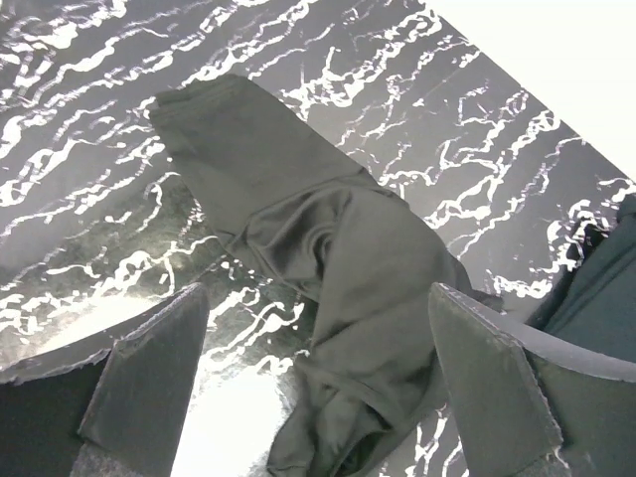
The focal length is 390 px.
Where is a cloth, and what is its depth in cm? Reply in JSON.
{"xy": [290, 206], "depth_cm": 43.7}
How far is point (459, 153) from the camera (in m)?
0.477
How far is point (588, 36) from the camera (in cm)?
41.9
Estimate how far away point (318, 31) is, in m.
0.513
